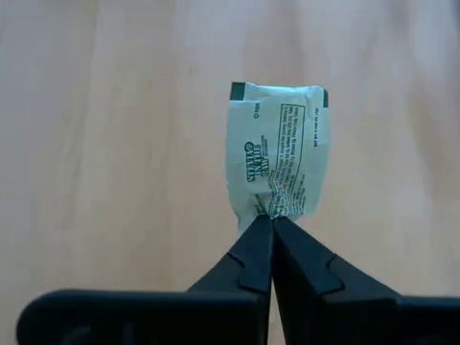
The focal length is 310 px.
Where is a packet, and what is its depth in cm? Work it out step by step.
Position in the image: (269, 208)
Endpoints: (226, 159), (327, 161)
Size in pixels = sqrt((327 - 226)**2 + (161 - 159)**2) = 101 px
True size ~ 3.4 cm
Depth = focal length * true size / size in pixels = 310 * 3.4 / 101 = 10.4 cm
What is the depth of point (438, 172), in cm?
23.3
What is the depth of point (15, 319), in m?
0.136
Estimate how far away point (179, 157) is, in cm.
17.8
